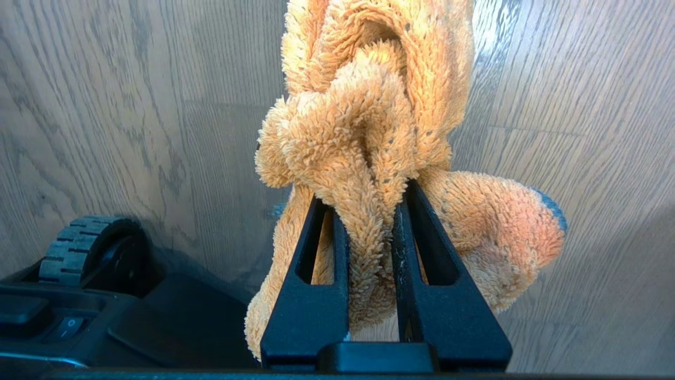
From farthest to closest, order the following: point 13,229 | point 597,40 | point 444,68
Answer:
point 13,229, point 597,40, point 444,68

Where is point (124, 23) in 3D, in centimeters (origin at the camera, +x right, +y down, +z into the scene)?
(-24.9, -19.2, 38.6)

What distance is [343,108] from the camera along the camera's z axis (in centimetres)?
8.4

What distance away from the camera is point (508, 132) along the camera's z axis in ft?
1.416

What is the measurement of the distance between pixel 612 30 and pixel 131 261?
673mm

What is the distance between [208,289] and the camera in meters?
0.501

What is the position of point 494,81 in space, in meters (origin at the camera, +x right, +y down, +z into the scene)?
(0.186, -0.131, 0.405)

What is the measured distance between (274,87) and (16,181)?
40.9cm

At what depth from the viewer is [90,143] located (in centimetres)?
45.4

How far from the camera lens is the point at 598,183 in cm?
45.7

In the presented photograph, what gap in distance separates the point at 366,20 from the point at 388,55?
11mm

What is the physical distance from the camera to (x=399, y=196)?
0.099 meters

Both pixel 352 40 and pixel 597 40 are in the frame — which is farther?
pixel 597 40

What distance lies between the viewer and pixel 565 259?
510mm

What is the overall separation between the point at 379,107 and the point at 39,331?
39.5 cm

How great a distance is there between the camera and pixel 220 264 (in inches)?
21.10

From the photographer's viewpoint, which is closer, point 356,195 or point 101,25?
point 356,195

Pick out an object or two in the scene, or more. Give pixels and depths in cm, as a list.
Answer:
- floor [132,106]: 42.9 cm
- wheel [79,243]: 40.5 cm
- cloth [369,132]: 9.1 cm
